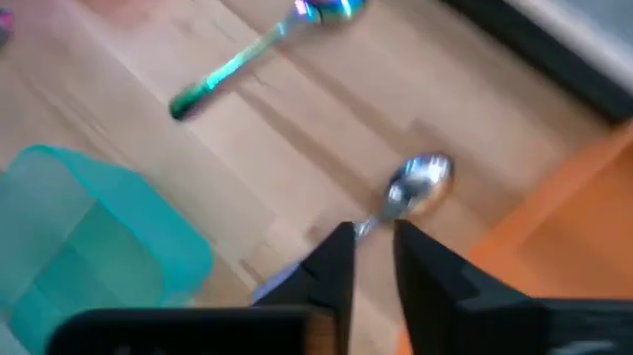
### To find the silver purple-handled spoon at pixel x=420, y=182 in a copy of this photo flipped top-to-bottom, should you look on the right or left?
right

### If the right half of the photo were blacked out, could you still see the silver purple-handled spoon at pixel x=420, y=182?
no

